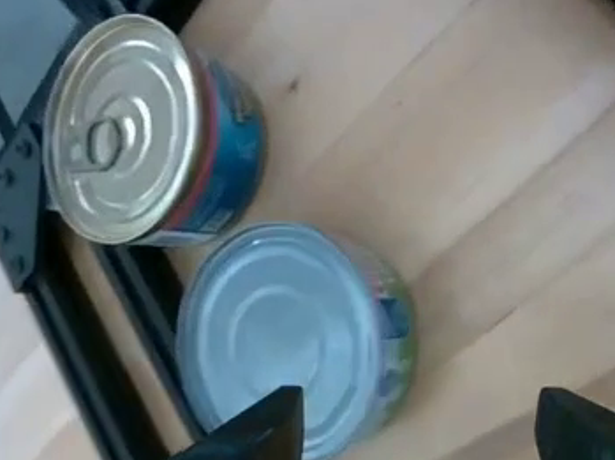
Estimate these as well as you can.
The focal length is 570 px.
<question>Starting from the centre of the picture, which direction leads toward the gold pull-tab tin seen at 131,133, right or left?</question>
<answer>left</answer>
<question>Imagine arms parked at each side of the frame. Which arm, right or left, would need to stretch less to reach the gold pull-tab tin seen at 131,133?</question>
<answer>left</answer>
